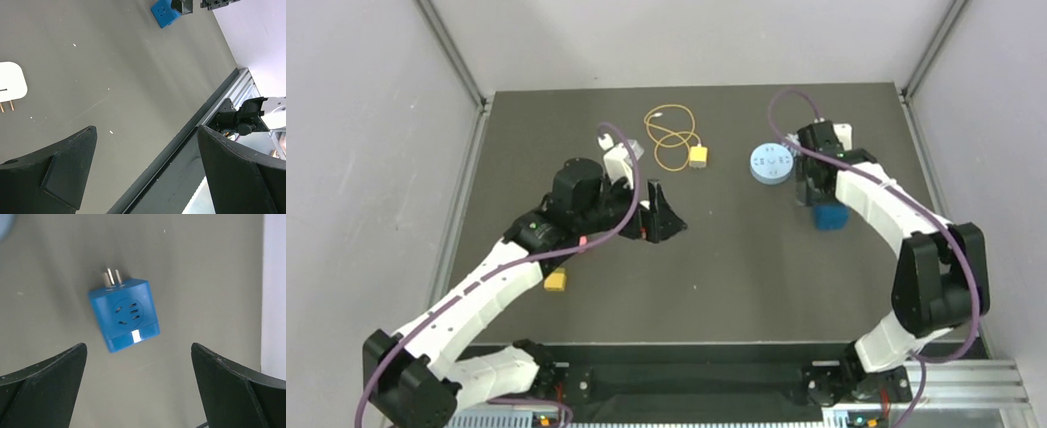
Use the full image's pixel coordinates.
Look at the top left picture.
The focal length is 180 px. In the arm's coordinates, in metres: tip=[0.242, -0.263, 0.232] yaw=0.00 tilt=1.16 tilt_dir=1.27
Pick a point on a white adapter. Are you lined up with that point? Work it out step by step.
White adapter: pixel (9, 87)
Spot straight below the gripper: (84, 136)
Offset right in the image ≈ -0.120 m
Offset up in the image ≈ 0.072 m
Image right, in the arm's axes = (cos(yaw), sin(yaw)) = (cos(0.00), sin(0.00)) = (1.000, 0.000)
Image up, in the arm's axes = (-sin(yaw), cos(yaw)) = (0.000, 1.000)
Move = offset right × image right + offset up × image up = -0.120 × (1.000, 0.000) + 0.072 × (0.000, 1.000) = (-0.120, 0.072) m
Goal = tip + move = (0.242, -0.263) + (-0.120, 0.072) = (0.122, -0.191) m
Length of the move = √((-0.120)² + 0.072²) = 0.140 m
Lined up (within 0.02 m)? 0.140 ≥ 0.02, so no
